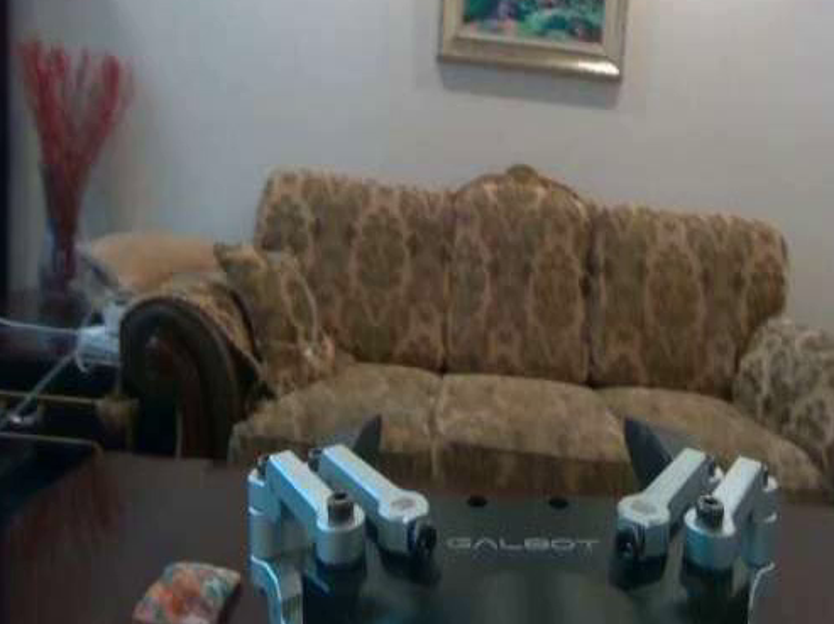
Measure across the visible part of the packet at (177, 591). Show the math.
Physical size ≈ 8.3 cm
Edges: (154, 583), (220, 608)
Apparent size = sqrt((220 - 154)^2 + (608 - 583)^2) = 71 px
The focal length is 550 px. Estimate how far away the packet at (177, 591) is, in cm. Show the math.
Depth = focal length * physical size / apparent size = 550 * 8.3 / 71 = 64.3 cm
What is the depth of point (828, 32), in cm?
231.7
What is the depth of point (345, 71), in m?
2.309
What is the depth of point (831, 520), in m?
1.038
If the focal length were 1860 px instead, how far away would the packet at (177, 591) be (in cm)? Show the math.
Depth = focal length * physical size / apparent size = 1860 * 8.3 / 71 = 217.4 cm
